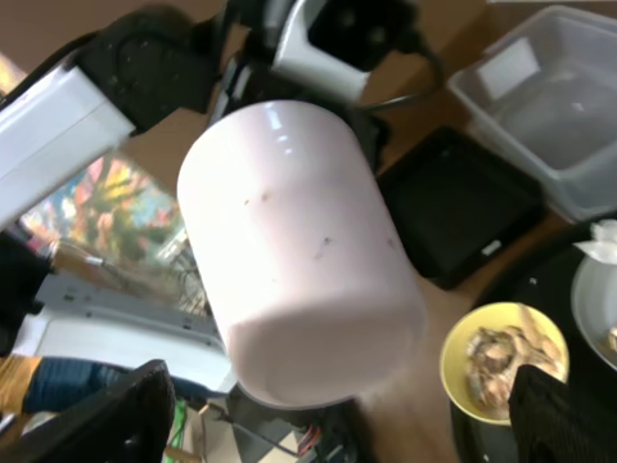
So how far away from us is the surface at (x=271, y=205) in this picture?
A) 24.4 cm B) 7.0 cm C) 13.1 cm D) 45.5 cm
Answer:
C) 13.1 cm
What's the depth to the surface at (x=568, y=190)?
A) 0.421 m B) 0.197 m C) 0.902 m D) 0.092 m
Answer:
A) 0.421 m
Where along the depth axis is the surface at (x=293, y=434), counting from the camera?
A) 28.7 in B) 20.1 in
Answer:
B) 20.1 in
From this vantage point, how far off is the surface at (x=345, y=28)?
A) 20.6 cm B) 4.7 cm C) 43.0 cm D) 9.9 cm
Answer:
A) 20.6 cm
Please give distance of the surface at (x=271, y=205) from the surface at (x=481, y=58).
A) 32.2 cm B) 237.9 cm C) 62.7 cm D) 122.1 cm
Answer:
C) 62.7 cm
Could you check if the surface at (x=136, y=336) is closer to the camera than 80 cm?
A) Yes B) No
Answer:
A) Yes
